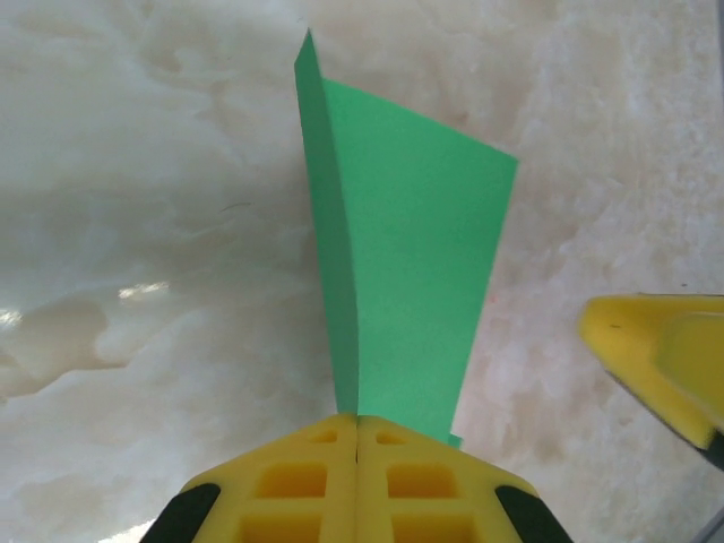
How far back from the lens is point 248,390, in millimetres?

around 179 millimetres

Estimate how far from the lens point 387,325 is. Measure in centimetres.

around 12.1 centimetres

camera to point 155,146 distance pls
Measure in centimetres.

around 16.1 centimetres

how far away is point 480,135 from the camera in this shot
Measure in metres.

around 0.252 metres

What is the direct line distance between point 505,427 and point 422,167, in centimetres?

around 19.6 centimetres

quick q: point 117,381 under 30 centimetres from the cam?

yes

